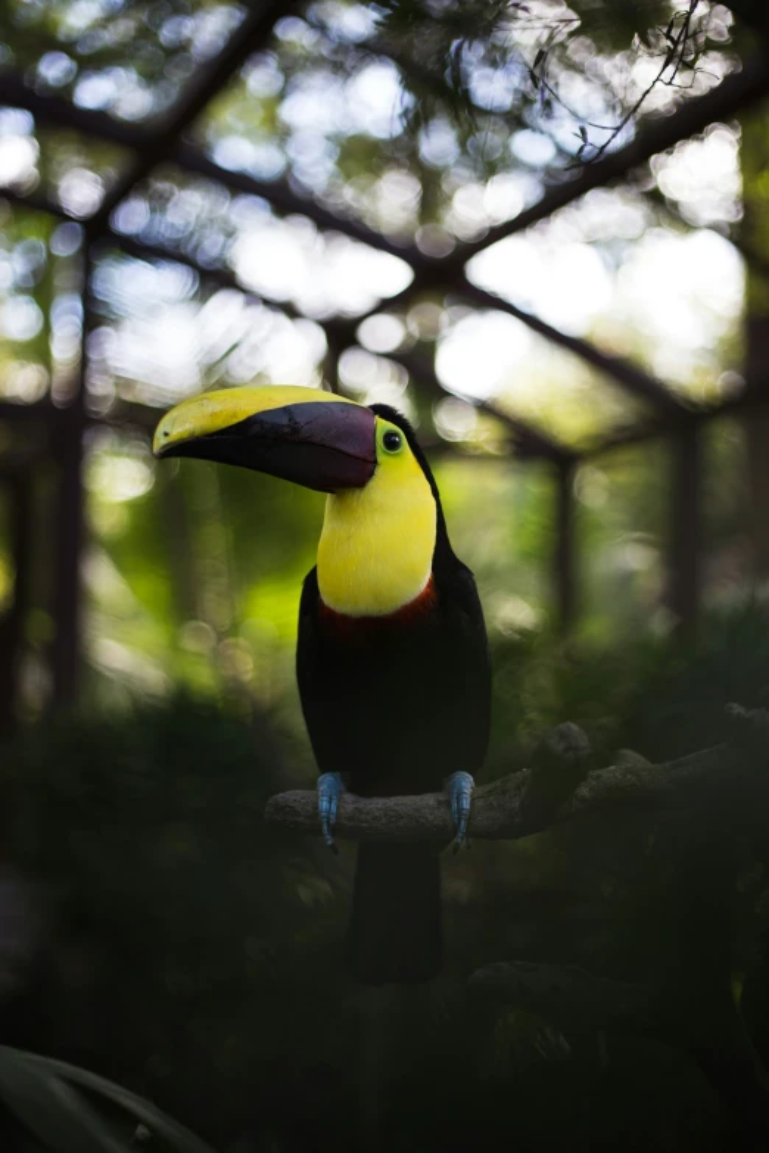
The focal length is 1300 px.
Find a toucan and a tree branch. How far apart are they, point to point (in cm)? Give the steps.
Toucan: at (370, 638), depth: about 95.3 cm
Tree branch: at (535, 781), depth: about 82.1 cm
Gap across the image: about 13.5 cm
Depth gap = 95.3 - 82.1 = 13.2 cm
Total distance = sqrt(gap across the image^2 + depth gap^2) = sqrt(13.5^2 + 13.2^2) = 18.9 cm
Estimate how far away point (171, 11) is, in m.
1.264
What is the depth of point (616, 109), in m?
1.050
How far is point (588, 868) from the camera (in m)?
1.072
